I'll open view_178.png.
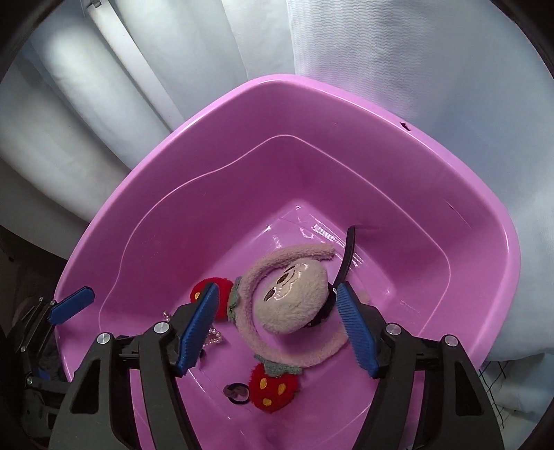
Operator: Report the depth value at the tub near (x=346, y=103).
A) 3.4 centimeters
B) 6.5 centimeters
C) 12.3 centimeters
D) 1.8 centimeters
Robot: C
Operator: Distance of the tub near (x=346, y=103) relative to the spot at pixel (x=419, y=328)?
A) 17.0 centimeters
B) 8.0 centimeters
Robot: A
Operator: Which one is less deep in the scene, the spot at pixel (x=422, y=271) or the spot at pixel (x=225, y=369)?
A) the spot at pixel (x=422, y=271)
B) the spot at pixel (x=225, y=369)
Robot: A
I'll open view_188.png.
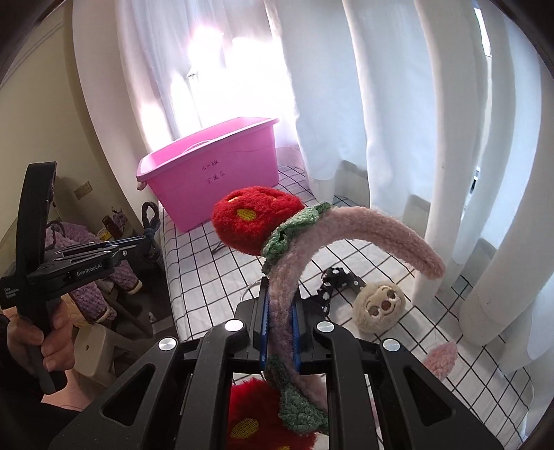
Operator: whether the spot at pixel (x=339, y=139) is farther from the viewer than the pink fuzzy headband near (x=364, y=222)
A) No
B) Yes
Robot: B
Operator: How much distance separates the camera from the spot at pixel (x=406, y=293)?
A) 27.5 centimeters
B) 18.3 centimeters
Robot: A
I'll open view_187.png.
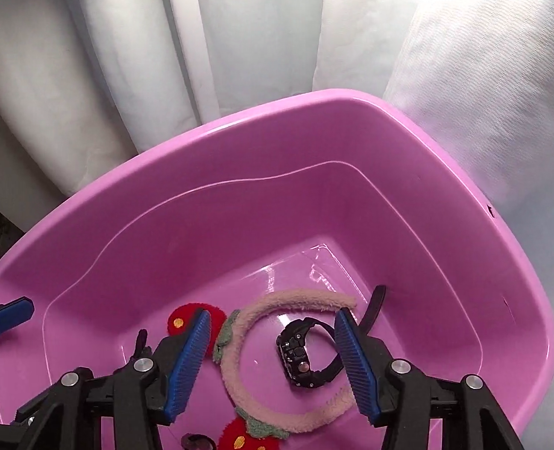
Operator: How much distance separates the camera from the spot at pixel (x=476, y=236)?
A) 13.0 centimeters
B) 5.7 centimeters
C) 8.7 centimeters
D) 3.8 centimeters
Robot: A
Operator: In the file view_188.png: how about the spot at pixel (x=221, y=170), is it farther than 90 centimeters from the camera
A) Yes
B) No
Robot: B
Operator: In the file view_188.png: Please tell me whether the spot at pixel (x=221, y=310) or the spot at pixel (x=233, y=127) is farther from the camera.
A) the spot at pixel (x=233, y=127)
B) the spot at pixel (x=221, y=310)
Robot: A
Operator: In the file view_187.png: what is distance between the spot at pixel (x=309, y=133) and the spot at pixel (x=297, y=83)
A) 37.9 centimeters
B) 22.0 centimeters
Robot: B
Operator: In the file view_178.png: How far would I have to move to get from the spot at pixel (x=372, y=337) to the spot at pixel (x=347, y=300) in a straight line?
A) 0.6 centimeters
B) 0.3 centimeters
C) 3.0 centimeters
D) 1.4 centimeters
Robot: C
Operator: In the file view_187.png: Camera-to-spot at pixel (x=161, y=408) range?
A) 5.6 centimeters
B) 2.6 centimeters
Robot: A
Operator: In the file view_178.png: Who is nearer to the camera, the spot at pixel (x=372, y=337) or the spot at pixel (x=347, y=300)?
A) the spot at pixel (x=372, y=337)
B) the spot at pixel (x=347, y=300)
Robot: A
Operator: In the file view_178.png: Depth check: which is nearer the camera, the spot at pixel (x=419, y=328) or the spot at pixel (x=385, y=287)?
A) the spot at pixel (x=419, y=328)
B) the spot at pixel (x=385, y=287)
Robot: A
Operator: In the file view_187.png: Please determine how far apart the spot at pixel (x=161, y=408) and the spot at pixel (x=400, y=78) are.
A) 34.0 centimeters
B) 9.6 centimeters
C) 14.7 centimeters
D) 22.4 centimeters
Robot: D
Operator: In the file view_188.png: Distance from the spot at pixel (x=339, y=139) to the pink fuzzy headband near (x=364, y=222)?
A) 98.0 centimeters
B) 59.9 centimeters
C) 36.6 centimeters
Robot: C
